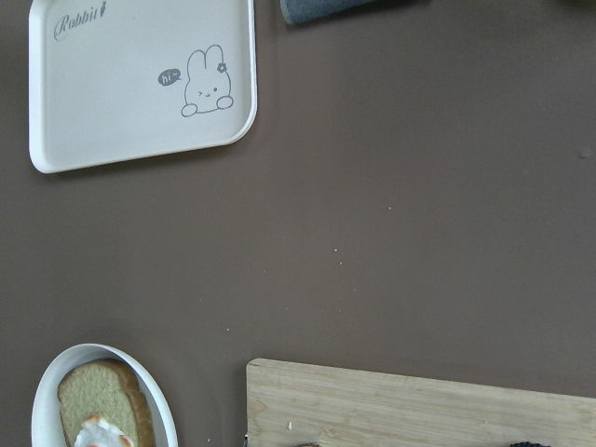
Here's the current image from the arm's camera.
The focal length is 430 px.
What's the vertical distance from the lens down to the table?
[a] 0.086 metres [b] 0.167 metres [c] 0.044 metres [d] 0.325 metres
d

